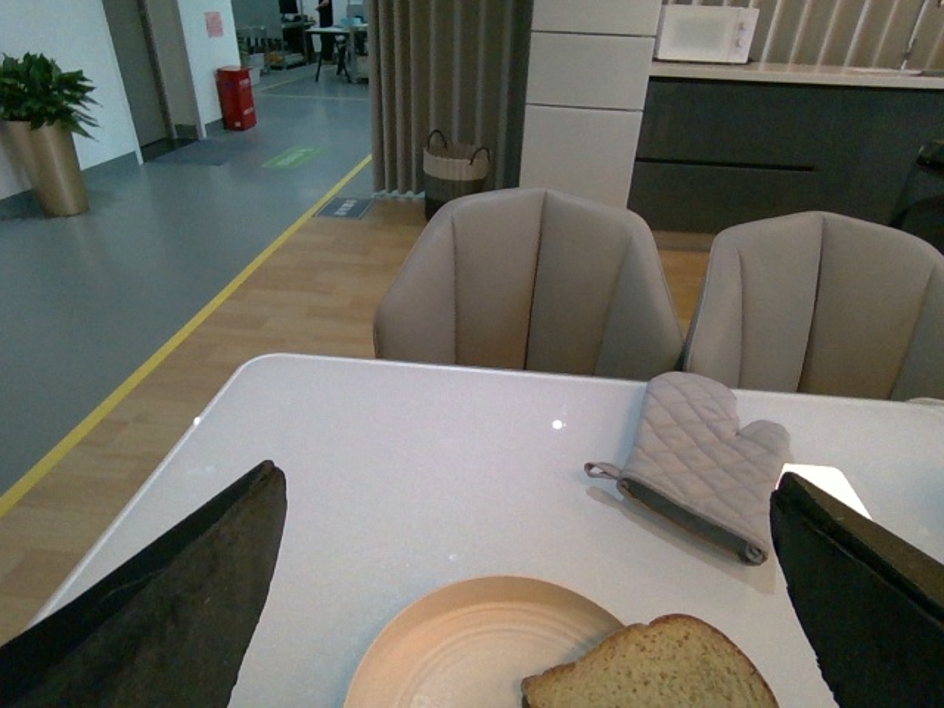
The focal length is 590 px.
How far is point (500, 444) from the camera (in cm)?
66.7
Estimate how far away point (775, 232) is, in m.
0.865
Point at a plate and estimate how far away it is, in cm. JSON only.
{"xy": [459, 649], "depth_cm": 44.0}
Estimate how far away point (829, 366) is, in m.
0.898
